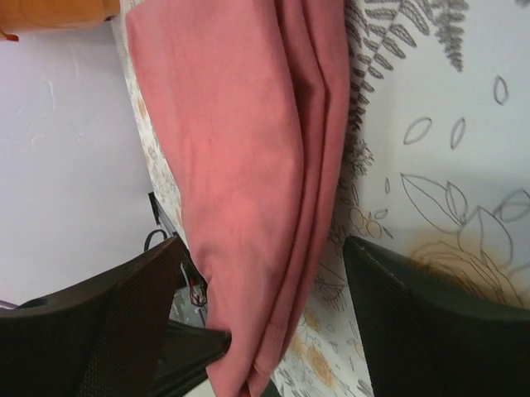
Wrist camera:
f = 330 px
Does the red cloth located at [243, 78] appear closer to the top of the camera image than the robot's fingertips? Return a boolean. true
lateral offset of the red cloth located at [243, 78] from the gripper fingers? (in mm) left 8mm
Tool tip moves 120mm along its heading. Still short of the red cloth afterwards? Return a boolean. false
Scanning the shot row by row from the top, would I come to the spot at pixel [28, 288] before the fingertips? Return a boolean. false
